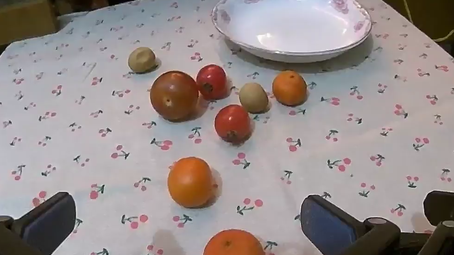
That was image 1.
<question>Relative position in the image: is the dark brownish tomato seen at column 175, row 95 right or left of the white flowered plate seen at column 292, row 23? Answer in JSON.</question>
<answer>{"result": "left"}</answer>
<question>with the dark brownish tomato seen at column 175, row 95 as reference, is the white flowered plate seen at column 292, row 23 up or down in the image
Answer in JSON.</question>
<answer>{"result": "up"}</answer>
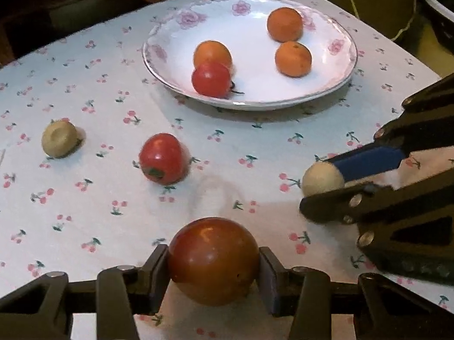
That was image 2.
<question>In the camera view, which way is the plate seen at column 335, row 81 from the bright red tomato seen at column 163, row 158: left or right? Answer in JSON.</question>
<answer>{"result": "right"}</answer>
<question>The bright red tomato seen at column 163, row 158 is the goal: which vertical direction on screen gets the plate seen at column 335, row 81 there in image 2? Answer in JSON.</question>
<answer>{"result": "down"}</answer>
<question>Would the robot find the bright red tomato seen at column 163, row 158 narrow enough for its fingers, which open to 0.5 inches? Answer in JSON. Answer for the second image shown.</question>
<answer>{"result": false}</answer>
